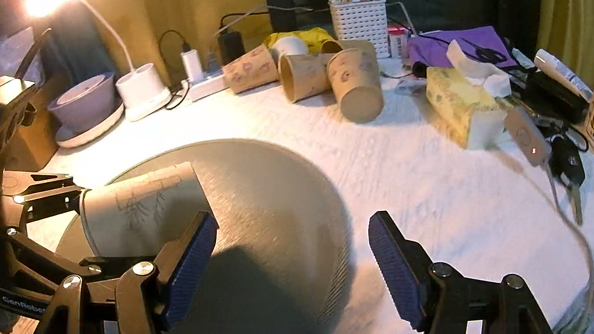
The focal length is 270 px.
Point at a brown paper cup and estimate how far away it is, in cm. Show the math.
Position in the image: (352, 70)
Edge pixels: (333, 92), (380, 79)
Size in pixels = √((380 − 333)² + (92 − 79)²) = 49 px
Real size ≈ 5.7 cm
Depth = focal length × real size ÷ size in pixels = 270 × 5.7 ÷ 49 = 31.4 cm
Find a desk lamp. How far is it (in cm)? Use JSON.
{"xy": [142, 89], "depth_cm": 47.5}
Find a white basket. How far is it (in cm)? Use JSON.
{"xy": [360, 20], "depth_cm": 44.4}
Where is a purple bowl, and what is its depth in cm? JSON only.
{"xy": [88, 104], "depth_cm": 39.3}
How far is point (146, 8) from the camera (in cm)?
42.2
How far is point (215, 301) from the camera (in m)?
0.163
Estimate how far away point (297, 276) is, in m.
0.173
